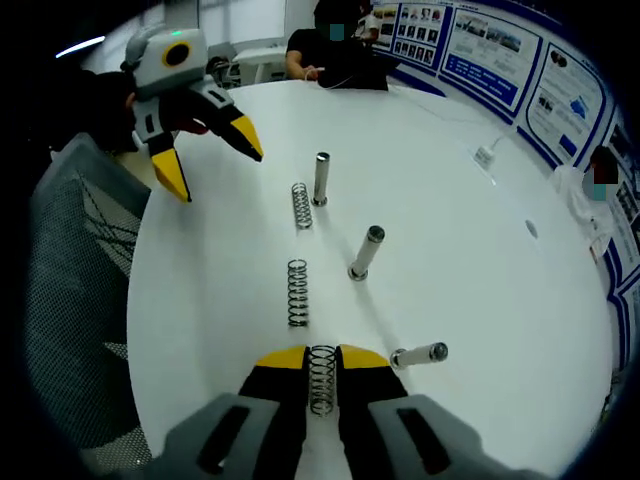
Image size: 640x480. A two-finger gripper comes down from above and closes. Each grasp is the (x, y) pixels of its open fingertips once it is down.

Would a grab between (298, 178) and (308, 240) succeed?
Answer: Yes

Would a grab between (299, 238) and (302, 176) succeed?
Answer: Yes

